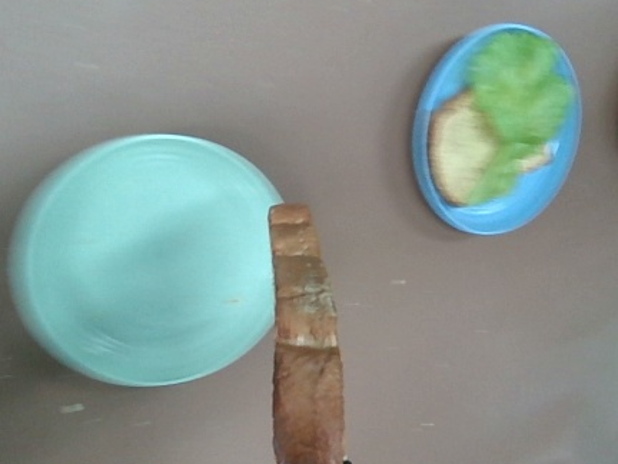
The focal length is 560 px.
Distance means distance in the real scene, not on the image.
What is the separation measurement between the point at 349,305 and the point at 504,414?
300 mm

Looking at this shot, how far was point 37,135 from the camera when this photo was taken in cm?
40.0

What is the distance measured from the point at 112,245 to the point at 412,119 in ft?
0.938

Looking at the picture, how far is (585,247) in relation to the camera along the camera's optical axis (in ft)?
2.182

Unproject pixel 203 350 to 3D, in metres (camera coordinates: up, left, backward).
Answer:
(-0.102, 0.090, -0.475)

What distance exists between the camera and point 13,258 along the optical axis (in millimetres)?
412

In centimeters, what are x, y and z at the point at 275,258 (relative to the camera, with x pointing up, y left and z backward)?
(-0.9, 1.0, -17.6)

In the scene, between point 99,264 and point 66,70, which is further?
point 99,264

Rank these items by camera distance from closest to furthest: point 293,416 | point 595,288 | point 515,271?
1. point 293,416
2. point 515,271
3. point 595,288

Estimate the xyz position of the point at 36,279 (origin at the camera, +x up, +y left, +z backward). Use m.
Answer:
(-0.035, 0.193, -0.405)

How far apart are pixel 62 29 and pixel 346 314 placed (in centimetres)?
33.0

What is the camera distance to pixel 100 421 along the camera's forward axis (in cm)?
46.4

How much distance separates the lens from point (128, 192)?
0.426 metres

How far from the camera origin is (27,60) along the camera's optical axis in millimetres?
389

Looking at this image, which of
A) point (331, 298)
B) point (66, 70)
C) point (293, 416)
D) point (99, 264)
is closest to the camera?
point (293, 416)

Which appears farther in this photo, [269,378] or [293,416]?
[269,378]

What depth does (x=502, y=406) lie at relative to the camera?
67.4 centimetres

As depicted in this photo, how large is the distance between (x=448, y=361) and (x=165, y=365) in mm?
321

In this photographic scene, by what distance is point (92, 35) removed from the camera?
0.400m

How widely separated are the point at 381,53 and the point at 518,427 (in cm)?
50.8

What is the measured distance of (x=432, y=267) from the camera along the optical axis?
573mm

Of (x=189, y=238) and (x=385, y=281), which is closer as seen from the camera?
(x=189, y=238)

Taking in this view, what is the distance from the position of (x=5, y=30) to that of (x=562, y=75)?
0.486 metres
